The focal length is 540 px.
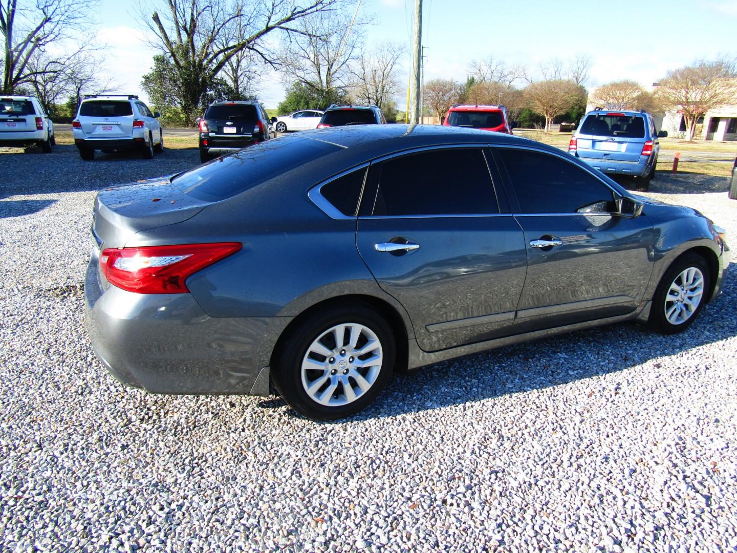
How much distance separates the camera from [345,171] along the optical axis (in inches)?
122

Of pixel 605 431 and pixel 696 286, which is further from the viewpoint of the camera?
pixel 696 286

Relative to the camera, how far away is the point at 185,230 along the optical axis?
8.81 ft

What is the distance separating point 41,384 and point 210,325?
5.05 feet

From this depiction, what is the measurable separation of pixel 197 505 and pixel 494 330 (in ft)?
6.73

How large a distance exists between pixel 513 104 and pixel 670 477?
5151 centimetres

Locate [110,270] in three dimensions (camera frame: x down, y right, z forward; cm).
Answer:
(-3, -131, 272)

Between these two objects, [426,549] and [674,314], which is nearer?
[426,549]

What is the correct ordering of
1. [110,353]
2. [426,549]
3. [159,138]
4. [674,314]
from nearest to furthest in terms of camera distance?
[426,549] → [110,353] → [674,314] → [159,138]

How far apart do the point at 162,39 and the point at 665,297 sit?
128 feet

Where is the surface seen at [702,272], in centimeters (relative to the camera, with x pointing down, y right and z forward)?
(-3, 274, 440)

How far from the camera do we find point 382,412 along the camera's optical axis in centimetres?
325

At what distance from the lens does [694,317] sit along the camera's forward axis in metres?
4.44

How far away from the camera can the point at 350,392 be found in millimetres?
3113

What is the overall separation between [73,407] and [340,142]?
2.27m

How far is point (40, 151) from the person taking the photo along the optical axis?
17.7m

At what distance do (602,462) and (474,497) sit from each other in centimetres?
79

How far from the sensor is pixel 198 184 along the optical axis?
131 inches

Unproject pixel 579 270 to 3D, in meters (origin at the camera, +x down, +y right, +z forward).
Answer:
(-0.04, 1.46, 3.71)

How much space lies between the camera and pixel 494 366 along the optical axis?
3.84 metres

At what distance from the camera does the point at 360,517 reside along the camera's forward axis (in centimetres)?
242

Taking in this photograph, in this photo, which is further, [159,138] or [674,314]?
[159,138]

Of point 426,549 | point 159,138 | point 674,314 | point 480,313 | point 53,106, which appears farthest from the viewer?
point 53,106
